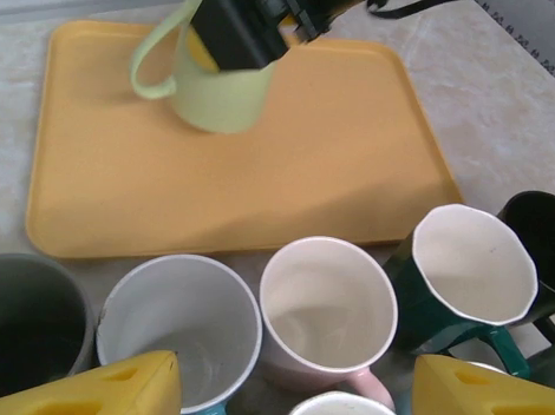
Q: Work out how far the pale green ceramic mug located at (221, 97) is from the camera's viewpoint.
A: 0.369 m
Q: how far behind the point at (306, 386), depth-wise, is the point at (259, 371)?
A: 0.056 m
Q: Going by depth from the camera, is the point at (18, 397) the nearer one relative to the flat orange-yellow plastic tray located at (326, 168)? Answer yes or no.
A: Yes
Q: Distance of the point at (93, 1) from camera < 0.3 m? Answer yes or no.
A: No
